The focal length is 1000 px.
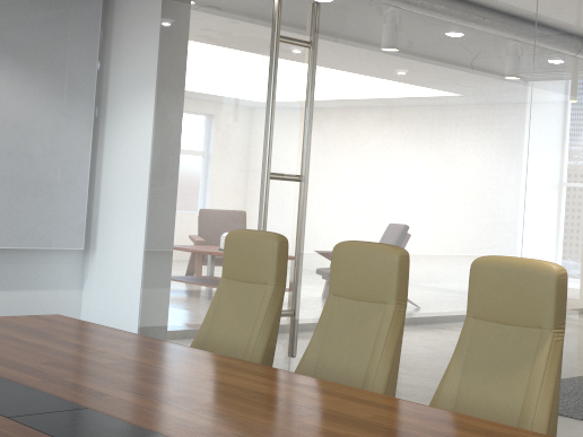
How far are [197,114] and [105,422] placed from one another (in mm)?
5660

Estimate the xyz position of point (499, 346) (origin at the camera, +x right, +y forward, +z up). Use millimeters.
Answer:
(811, 3871, -497)

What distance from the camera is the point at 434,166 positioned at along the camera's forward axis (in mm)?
6483

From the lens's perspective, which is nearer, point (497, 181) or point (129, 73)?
point (497, 181)

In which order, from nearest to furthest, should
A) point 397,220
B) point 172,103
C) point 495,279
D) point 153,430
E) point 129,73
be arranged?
1. point 153,430
2. point 495,279
3. point 397,220
4. point 172,103
5. point 129,73

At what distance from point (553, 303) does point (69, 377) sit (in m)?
1.78

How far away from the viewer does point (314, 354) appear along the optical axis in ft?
15.0

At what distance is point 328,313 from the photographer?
459cm

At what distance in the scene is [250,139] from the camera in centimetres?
790

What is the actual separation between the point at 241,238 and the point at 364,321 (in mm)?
961

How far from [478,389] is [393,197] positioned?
2.97 m

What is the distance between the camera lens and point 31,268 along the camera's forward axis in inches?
368

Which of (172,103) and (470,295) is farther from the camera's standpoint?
(172,103)

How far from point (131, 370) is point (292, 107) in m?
4.02

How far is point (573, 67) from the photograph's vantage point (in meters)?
5.71

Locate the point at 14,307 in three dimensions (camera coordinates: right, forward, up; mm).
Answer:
(-2475, 9268, -794)

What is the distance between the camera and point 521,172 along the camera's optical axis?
5.97 m

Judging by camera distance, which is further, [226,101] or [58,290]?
[58,290]

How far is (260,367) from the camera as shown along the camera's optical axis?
13.3 ft

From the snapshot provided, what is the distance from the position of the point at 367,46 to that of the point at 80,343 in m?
3.42

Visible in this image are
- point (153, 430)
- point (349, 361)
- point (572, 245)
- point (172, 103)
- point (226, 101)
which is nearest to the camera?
point (153, 430)

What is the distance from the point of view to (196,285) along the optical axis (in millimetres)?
8344

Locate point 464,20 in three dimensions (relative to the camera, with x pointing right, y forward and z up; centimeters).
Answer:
(111, 633, 127)
